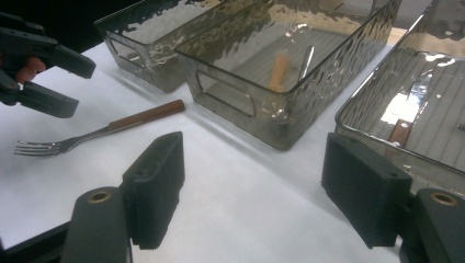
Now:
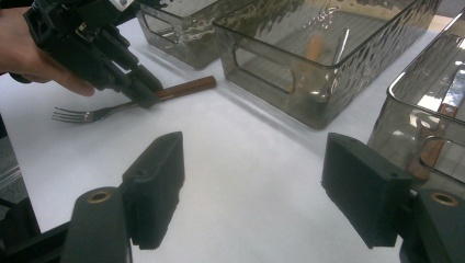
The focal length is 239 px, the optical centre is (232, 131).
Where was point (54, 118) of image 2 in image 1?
[16, 153]
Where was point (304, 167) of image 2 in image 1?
[269, 190]
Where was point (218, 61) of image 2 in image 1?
[186, 85]
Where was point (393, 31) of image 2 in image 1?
[348, 50]
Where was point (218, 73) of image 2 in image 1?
[187, 96]
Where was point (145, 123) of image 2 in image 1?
[112, 152]
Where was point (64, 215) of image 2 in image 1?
hidden
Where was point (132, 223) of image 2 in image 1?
on the gripper
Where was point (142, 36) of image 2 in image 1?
[112, 60]
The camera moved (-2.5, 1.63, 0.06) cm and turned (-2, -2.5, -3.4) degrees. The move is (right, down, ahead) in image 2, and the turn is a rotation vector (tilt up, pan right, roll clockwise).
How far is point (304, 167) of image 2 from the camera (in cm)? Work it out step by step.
Match in image 1: (269, 190)
Lens distortion: small
Without the rotation = (269, 190) rotated by (2, 2.5, 3.4) degrees = (276, 184)
Disparity in x = 276 - 304 = -28 px
Pixels from centre = 276 - 232 = 44 px
Depth = (focal length · move right - pixels from centre · move ahead) / disparity = (239 · (-2.5) - 44 · 0.06) / (-28) = (-597.5 - 2.64) / (-28) = -600.14 / (-28) = 21.4 cm
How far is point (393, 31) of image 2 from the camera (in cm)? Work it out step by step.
Match in image 1: (348, 50)
Lens distortion: small
Without the rotation = (348, 50) rotated by (2, 2.5, 3.4) degrees = (368, 46)
Disparity in x = 368 - 393 = -25 px
Pixels from centre = 368 - 232 = 136 px
Depth = (focal length · move right - pixels from centre · move ahead) / disparity = (239 · (-2.5) - 136 · 0.06) / (-25) = (-597.5 - 8.16) / (-25) = -605.66 / (-25) = 24.2 cm
